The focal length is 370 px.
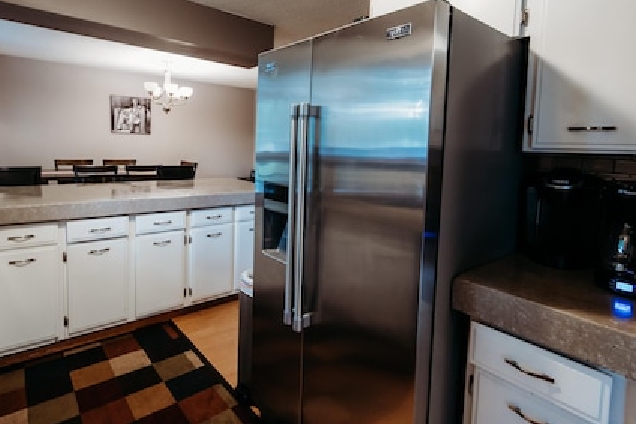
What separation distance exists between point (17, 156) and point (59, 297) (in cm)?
462

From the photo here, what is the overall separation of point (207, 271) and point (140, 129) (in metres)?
4.73

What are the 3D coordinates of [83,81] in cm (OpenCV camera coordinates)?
(-389, -220, 591)

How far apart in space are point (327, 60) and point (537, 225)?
0.98m

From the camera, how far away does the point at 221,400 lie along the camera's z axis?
206cm

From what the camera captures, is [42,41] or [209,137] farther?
[209,137]

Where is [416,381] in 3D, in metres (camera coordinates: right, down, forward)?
(0.29, 0.50, 1.16)

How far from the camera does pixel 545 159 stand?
1580 mm

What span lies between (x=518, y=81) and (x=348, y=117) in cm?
69

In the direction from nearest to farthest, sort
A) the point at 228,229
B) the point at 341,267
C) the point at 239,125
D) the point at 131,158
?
the point at 341,267 → the point at 228,229 → the point at 131,158 → the point at 239,125

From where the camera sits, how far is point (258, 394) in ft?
6.08

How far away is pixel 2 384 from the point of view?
215cm

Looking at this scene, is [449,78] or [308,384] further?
[308,384]

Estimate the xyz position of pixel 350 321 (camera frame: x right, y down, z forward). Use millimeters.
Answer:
(113, 369, 1325)

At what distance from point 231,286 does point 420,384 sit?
2.29 metres

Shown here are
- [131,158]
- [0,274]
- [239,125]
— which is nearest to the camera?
[0,274]

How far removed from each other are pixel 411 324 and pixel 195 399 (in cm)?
146

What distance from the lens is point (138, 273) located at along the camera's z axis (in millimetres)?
2675

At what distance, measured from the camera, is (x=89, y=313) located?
2.52 meters

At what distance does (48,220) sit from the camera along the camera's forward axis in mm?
2262

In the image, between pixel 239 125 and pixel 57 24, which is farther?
pixel 239 125

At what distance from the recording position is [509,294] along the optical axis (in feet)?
3.57

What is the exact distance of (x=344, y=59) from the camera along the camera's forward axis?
1.22 meters
